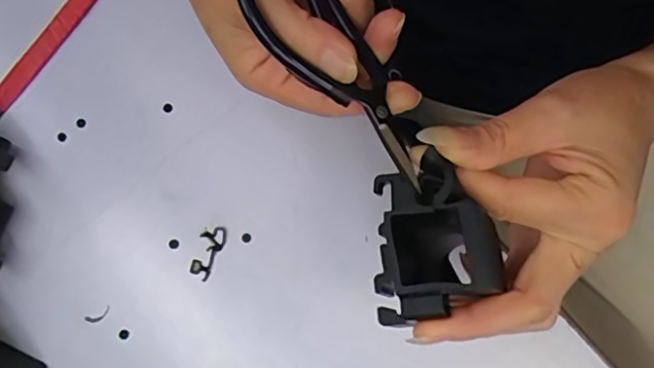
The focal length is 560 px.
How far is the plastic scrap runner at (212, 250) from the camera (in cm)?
30.2
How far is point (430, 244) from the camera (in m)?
0.198
